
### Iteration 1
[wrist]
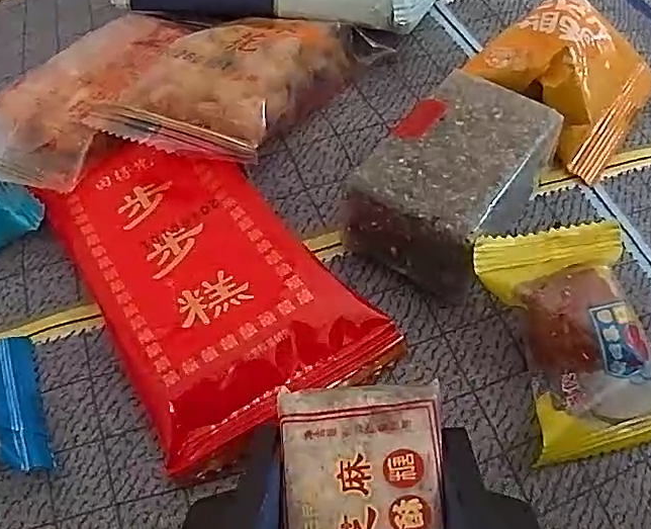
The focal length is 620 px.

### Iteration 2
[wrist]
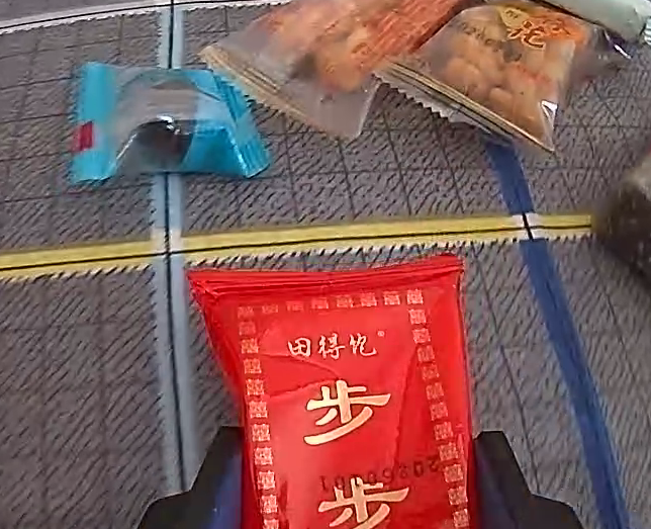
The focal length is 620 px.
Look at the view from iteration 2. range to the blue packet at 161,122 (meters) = 0.157

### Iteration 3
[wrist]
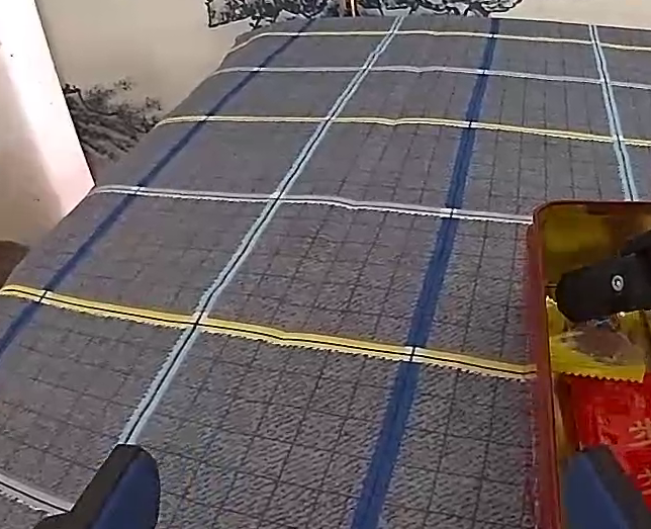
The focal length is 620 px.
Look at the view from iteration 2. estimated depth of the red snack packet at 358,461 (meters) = 0.109

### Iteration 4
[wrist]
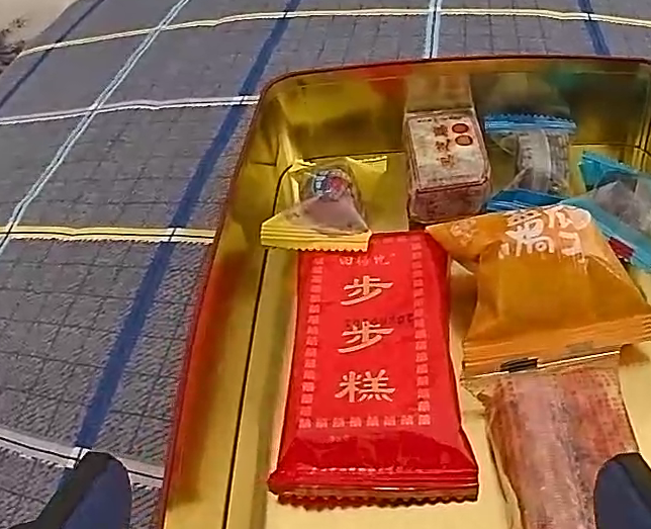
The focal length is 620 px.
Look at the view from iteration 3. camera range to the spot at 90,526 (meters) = 0.083
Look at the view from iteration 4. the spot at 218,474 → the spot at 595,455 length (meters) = 0.110
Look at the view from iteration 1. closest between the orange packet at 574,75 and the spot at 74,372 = spot at 74,372
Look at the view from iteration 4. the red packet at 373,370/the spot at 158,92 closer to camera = red packet at 373,370
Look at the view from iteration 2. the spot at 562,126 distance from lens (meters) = 0.202
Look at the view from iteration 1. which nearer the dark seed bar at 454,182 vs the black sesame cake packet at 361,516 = black sesame cake packet
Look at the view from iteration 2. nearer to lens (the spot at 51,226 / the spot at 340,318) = spot at 340,318
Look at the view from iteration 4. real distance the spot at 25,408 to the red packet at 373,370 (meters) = 0.141
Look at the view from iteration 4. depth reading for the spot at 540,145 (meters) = 0.241
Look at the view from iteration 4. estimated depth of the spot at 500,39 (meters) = 0.356
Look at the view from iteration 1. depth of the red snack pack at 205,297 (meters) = 0.144
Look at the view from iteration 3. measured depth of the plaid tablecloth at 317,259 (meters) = 0.321
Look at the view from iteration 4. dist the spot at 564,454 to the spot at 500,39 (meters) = 0.279
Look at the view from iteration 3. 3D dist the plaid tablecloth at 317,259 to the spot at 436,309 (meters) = 0.072
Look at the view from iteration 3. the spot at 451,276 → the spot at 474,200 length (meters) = 0.070
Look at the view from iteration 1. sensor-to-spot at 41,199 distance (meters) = 0.167
